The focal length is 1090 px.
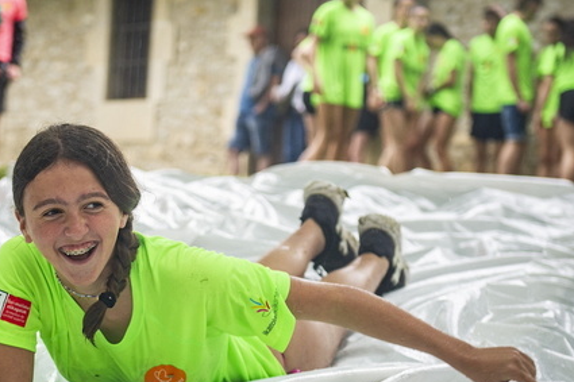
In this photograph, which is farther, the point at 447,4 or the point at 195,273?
the point at 447,4

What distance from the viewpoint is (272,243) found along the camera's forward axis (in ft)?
15.0

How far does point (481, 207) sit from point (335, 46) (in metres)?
3.58

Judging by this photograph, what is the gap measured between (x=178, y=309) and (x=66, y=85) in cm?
1101

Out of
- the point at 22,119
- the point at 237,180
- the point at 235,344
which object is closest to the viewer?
the point at 235,344

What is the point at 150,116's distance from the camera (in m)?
12.3

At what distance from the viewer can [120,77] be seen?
42.8 ft

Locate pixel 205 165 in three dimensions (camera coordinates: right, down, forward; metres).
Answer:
(-0.88, -0.28, 11.81)

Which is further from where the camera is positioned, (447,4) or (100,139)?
(447,4)

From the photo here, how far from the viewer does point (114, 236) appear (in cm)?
248

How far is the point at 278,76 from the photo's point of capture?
35.1 ft

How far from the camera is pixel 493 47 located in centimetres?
929

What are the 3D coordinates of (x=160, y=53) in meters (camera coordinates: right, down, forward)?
(-1.43, -1.54, 12.28)

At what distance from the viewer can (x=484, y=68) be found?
930 centimetres

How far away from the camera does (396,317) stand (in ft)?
8.39

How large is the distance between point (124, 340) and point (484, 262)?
2231mm

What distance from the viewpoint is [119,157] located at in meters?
2.53

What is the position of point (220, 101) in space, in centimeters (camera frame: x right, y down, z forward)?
(-72, -95, 1181)

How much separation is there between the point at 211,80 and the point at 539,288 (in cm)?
811

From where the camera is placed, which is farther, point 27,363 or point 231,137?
point 231,137

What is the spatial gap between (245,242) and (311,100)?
5.09m

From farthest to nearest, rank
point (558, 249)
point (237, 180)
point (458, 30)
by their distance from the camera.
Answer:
point (458, 30)
point (237, 180)
point (558, 249)

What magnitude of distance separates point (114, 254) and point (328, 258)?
155 cm
